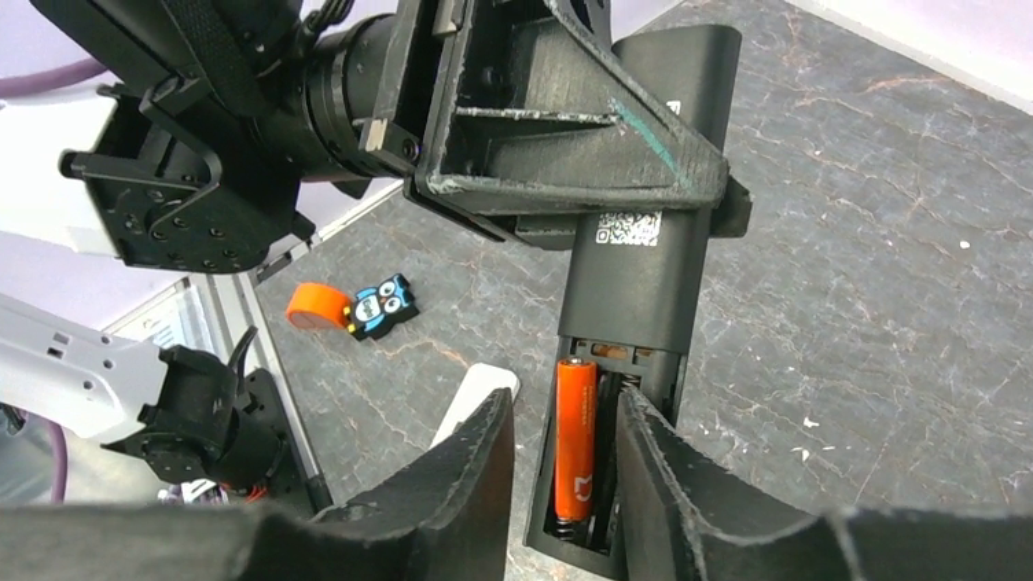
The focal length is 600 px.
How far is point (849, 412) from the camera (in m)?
0.436
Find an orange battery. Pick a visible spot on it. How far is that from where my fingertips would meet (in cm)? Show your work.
Where the fingertips would meet: at (566, 398), depth ≈ 15.0 cm
Orange battery: at (573, 370), depth ≈ 15.4 cm
Forward = object depth − fingertip depth = 15.4 − 15.0 = 0.4 cm
Right of the fingertips ≈ 0.2 cm
Down from the fingertips ≈ -0.7 cm
Total distance = √(forward² + right² + down²) = √(0.4² + 0.2² + (-0.7)²) = 0.8 cm
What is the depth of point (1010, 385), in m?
0.416
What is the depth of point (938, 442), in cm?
41.0
